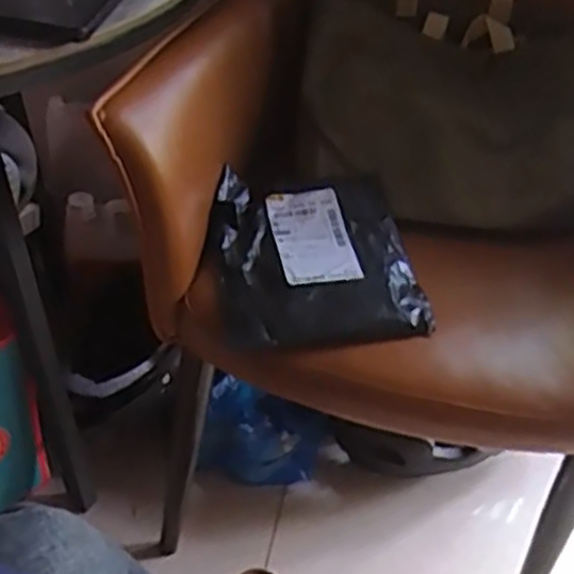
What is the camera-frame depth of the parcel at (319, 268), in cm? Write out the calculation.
Edges: (204, 260), (410, 261)
Real size across the view ≈ 20.5 cm
Apparent size = √((410 - 204)² + (261 - 260)²) = 206 px
Focal length ≈ 780 px
Depth = focal length · real size / apparent size = 780 · 20.5 / 206 = 77.6 cm
